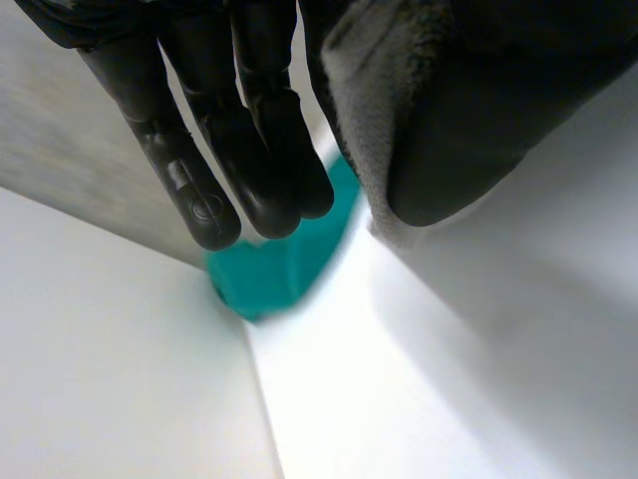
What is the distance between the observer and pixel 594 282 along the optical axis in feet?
0.77

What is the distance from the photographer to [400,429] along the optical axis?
0.31 metres

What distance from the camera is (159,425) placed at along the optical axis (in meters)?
0.41

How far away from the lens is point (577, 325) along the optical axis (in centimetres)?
23.4

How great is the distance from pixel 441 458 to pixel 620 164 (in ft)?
0.77

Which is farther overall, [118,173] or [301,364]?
[118,173]

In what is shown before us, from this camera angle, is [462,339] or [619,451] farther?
[462,339]

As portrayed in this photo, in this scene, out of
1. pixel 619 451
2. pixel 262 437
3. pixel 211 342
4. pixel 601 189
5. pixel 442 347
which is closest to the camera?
pixel 619 451

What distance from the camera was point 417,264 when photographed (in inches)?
14.95

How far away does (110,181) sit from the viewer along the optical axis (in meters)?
0.67

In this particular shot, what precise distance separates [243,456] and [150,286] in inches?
12.01

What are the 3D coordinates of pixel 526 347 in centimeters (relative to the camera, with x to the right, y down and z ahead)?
(13.6, 6.9, 25.5)

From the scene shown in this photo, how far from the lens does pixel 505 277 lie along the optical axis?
28.9cm

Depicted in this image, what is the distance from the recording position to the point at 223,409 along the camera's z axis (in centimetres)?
47.9

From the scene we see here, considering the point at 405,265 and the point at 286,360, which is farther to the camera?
the point at 286,360

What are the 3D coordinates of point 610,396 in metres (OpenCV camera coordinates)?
(0.157, 0.083, 0.209)

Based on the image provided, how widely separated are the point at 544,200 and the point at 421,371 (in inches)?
6.47

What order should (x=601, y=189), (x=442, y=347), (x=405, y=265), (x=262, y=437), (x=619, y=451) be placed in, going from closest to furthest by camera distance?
1. (x=619, y=451)
2. (x=601, y=189)
3. (x=442, y=347)
4. (x=405, y=265)
5. (x=262, y=437)

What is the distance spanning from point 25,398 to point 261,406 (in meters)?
0.26

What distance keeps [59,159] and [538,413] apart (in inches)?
28.87

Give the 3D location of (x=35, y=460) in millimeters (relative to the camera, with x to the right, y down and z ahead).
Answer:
(-235, 179, 320)

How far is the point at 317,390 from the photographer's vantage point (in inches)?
17.07

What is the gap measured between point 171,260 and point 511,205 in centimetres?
60.7
